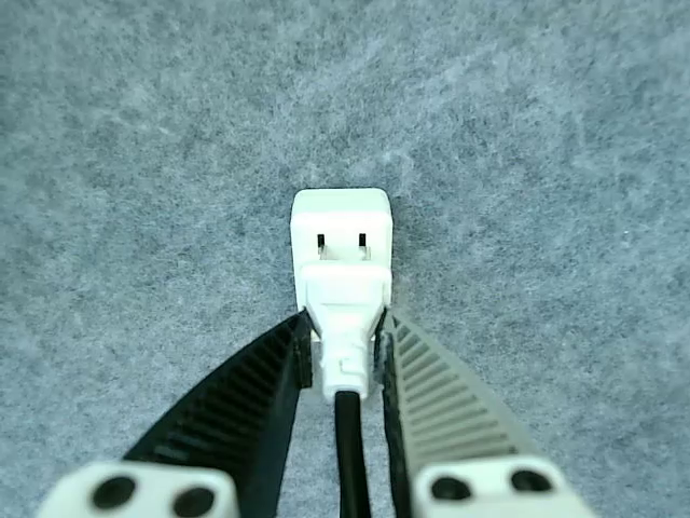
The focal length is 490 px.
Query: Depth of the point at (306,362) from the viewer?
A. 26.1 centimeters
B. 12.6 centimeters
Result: B. 12.6 centimeters
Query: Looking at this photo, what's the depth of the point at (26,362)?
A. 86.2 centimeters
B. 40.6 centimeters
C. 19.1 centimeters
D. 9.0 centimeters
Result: C. 19.1 centimeters
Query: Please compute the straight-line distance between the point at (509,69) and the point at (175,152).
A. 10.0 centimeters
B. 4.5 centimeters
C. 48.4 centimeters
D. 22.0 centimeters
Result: A. 10.0 centimeters
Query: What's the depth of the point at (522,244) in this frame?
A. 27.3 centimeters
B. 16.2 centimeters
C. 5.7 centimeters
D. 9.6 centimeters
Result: B. 16.2 centimeters
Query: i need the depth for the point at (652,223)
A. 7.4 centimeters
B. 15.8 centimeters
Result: B. 15.8 centimeters
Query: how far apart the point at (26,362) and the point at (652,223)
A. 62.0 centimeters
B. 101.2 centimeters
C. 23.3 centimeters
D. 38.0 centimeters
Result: C. 23.3 centimeters
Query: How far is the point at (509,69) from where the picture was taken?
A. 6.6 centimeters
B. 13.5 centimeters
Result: B. 13.5 centimeters
